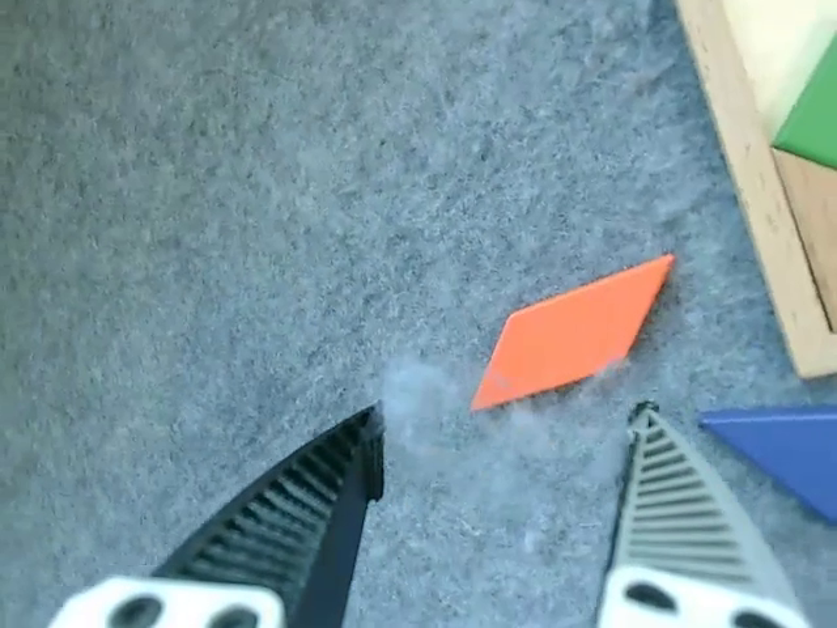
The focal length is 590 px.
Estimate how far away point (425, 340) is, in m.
0.20
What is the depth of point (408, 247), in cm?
19.8
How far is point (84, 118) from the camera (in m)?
0.26
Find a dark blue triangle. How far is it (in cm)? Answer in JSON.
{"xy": [785, 452], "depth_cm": 15.2}
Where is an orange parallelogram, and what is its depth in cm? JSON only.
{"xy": [576, 330], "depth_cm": 17.0}
